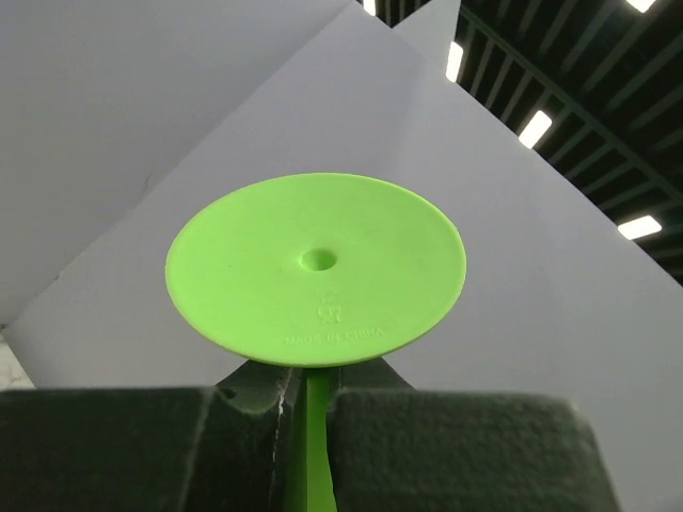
What's the depth to the spot at x=288, y=84, in centimeters? Roughly is fine.
78 cm from the camera.
What's the depth to the spot at x=568, y=36, in centimeters? Roughly is fine.
209 cm from the camera.
What's the depth to the spot at x=483, y=240, in centimeters? Roughly is fine.
69 cm from the camera.
